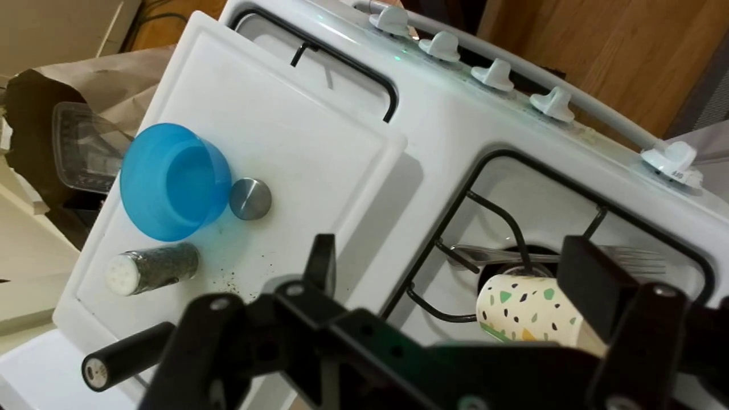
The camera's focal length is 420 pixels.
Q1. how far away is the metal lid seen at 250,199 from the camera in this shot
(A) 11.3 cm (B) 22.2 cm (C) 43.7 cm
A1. C

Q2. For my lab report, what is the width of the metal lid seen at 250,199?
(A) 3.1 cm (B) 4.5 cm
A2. B

